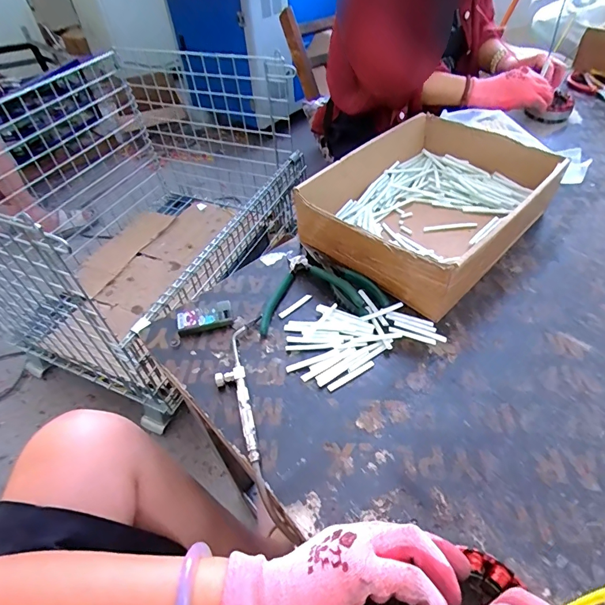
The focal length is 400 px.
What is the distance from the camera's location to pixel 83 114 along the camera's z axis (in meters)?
1.353

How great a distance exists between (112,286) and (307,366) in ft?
3.294

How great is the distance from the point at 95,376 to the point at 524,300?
3.286 ft

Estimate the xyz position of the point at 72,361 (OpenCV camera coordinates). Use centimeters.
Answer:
(-60.6, 15.5, 105.1)

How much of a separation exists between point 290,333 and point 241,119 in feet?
3.097

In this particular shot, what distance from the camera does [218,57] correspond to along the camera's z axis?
1079 mm

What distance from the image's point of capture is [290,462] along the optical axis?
37.6cm

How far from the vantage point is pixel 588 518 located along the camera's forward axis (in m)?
0.335

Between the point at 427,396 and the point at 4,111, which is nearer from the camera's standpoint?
the point at 427,396

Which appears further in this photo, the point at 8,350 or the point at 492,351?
the point at 8,350

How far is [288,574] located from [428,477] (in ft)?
0.501

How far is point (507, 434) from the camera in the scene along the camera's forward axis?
1.245ft

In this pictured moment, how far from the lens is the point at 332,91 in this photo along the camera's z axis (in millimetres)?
1019

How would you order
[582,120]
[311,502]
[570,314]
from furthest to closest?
[582,120], [570,314], [311,502]

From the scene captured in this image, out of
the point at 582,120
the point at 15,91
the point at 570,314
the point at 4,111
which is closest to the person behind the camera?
the point at 570,314

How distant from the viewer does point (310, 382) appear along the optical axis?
43.4cm

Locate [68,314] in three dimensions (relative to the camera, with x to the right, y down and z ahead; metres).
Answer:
(-0.494, 0.026, 0.845)

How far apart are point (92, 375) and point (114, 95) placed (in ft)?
3.193

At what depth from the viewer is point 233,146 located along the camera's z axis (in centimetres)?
131.4

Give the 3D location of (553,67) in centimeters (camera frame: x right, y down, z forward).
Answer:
(50.2, -47.1, 79.9)

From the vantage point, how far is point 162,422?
1.024 m

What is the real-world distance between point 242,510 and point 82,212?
1223mm

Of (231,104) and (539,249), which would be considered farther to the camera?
(231,104)
